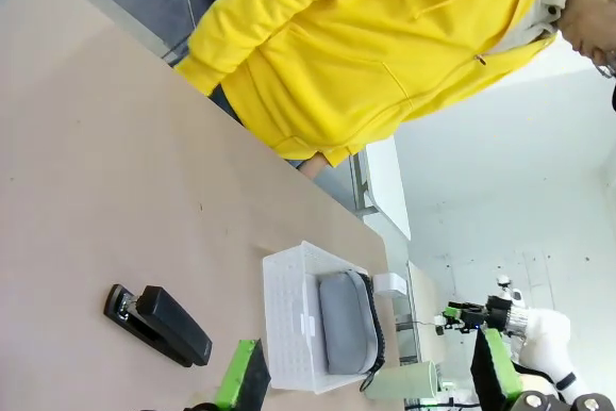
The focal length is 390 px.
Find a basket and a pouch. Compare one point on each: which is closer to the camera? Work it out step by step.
Basket: pixel (284, 316), depth: about 52.4 cm
Pouch: pixel (347, 323), depth: about 65.7 cm
Depths: 52.4 < 65.7
Closer: basket
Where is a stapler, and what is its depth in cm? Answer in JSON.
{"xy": [161, 325], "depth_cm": 29.9}
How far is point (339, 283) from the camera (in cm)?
68.3
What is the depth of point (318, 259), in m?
0.62
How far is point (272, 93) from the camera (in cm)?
63.6
